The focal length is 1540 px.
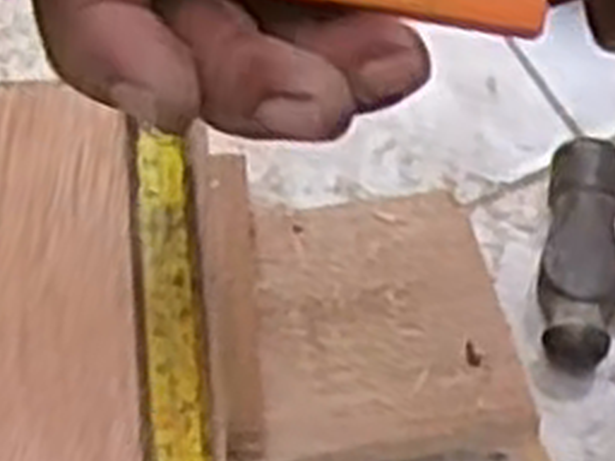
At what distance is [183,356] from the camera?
14.70 inches

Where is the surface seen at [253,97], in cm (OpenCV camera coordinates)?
(-1.0, -2.4, 27.3)

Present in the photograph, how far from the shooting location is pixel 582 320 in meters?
0.492

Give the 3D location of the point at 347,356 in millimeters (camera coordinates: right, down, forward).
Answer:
(12, 39, 478)

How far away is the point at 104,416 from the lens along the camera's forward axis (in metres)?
0.369

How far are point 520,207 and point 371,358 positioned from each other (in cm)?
9.1

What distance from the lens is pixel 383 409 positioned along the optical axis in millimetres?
466

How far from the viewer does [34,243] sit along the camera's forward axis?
391 millimetres

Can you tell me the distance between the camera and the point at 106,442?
0.366 meters

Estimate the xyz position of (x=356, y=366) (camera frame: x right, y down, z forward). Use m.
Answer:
(0.015, 0.042, 0.476)

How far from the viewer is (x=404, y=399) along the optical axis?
0.467 m

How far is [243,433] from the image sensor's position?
1.474 ft

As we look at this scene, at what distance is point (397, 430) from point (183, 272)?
10.8 cm

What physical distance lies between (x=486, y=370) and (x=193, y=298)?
0.416 ft

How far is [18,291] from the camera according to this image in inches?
15.15
